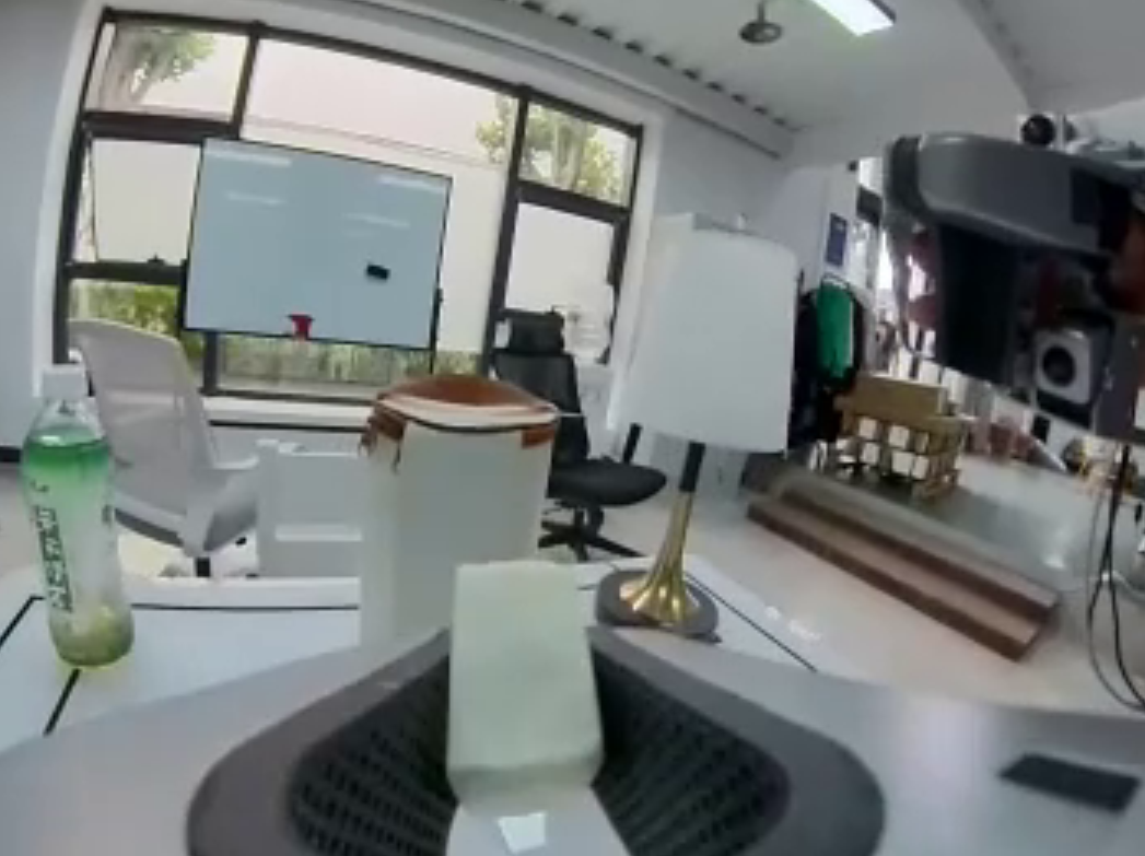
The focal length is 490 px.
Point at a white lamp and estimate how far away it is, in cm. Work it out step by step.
Location: (710, 372)
Opposite edges: (641, 425), (785, 442)
Span in the image = sqrt((785 - 641)^2 + (442 - 425)^2) = 145 px
Real span: about 12.0 cm
Distance = focal length * real span / span in the image = 490 * 12.0 / 145 = 40.6 cm
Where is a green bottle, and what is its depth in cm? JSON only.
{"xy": [67, 464], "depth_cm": 25.3}
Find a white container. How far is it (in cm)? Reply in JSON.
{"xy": [454, 447], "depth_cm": 29.0}
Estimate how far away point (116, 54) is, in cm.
204.1
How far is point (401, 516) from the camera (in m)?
0.30
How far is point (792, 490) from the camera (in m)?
3.24
